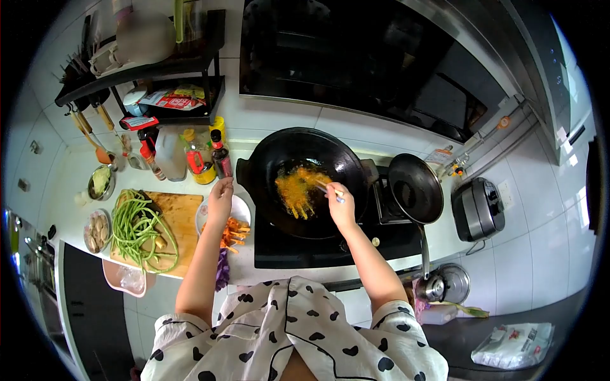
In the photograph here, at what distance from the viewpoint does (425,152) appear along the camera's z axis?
834mm

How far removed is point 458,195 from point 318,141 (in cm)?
87.0

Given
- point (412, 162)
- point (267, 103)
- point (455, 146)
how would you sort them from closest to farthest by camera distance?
point (267, 103)
point (412, 162)
point (455, 146)

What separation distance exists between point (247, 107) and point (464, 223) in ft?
3.841

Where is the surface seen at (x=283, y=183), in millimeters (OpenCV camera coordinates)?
(-57, -6, 631)

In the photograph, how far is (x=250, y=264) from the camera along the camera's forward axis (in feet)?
1.902

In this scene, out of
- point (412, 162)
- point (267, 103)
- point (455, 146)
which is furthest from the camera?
point (455, 146)

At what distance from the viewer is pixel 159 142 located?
1.575 ft

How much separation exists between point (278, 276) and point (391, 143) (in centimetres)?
71.0

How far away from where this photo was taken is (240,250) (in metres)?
0.594

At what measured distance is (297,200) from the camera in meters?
0.614

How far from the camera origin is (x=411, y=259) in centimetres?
69.7

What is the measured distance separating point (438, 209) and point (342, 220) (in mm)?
536

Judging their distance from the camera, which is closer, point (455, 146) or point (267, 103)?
point (267, 103)

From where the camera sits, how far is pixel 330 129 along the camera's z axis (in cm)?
71.6

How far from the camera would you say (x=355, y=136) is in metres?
0.751

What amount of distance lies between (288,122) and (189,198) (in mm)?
448

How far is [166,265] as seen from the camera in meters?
0.475

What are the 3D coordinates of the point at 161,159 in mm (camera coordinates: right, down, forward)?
(-459, -85, 522)

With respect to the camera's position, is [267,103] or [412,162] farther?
[412,162]

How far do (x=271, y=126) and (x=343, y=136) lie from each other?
283mm

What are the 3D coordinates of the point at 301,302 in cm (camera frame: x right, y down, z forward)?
(0.1, 24.0, 34.9)
